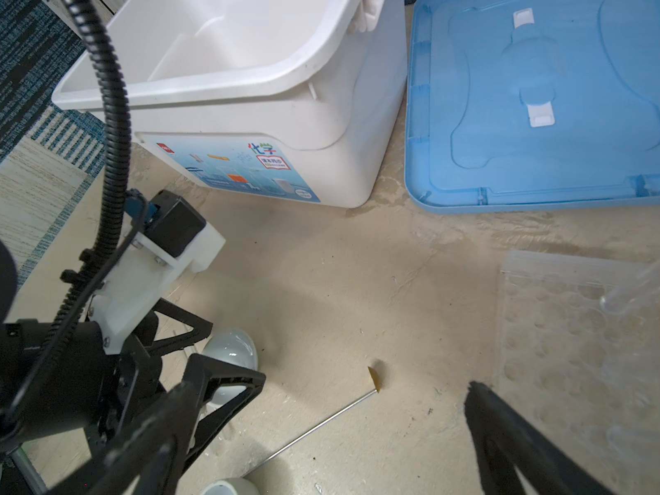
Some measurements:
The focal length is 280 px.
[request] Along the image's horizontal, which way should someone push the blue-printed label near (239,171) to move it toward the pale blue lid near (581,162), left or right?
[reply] right
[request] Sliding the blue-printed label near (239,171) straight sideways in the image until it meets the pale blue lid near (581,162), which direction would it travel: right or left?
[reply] right
